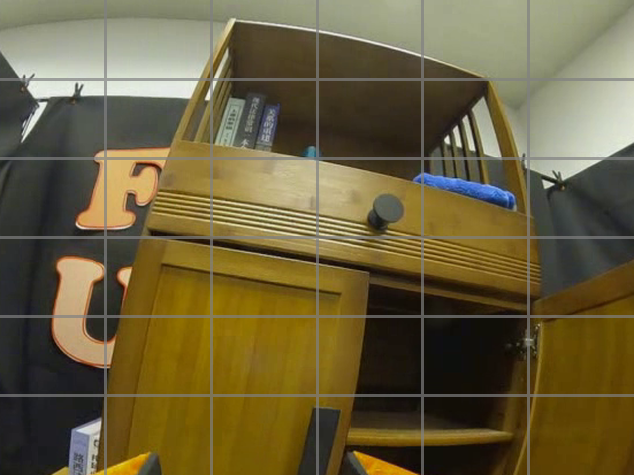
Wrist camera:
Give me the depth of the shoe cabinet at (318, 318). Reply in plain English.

Approximately 41.3 cm.

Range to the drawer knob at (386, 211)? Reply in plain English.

Its depth is about 44.2 cm.

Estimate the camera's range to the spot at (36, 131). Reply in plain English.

Looks like 95.2 cm.

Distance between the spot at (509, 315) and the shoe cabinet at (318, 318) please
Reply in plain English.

Looks like 34.3 cm.

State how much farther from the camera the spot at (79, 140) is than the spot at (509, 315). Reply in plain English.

It's 45.1 cm farther away.

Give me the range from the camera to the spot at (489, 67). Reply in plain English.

Roughly 190.2 cm from the viewpoint.

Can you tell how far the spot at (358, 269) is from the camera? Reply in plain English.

Estimated at 45.8 cm.

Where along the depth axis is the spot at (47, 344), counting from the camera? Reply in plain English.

76.6 cm.

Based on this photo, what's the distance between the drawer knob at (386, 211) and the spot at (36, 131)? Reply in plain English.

About 121.3 cm.

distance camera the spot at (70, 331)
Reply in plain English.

77.8 cm, roughly.

